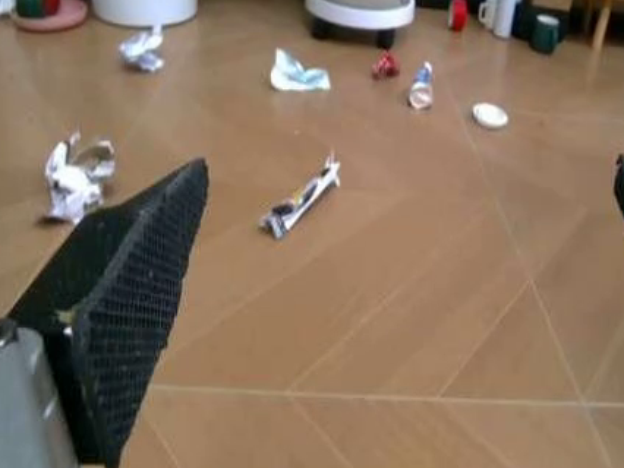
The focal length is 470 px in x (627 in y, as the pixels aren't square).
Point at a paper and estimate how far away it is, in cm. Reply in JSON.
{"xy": [287, 75], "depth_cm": 129.8}
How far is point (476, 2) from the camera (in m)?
2.059
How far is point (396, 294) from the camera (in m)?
0.764
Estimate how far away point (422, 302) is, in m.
0.759
